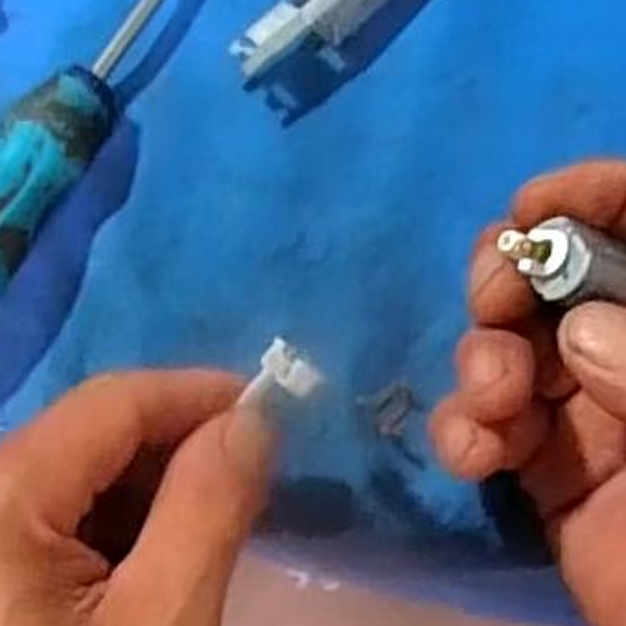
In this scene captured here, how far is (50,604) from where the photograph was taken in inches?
8.90

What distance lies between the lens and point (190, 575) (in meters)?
0.24

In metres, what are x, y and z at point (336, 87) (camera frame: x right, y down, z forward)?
(0.006, -0.068, 0.348)

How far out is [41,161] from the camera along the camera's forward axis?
31.3 cm

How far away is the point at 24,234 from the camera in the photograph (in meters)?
0.31

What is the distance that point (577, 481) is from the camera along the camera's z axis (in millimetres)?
308

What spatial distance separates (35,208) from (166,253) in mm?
42

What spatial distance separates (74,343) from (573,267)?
0.475 ft

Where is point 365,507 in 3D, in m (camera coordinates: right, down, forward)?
(0.015, 0.056, 0.322)

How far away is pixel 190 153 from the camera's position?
13.36 inches

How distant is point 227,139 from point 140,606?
0.16 metres

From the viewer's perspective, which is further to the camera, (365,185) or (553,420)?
(365,185)

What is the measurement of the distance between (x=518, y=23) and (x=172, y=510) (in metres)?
0.19

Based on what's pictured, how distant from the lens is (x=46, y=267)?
328 mm

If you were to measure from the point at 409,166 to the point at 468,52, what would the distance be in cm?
4.0

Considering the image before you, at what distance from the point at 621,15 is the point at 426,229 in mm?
87

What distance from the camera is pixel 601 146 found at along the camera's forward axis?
34.6 centimetres

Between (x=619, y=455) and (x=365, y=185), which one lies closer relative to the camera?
(x=619, y=455)

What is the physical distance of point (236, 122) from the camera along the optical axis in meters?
0.34

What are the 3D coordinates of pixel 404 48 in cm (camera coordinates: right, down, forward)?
(2.6, -7.9, 35.1)
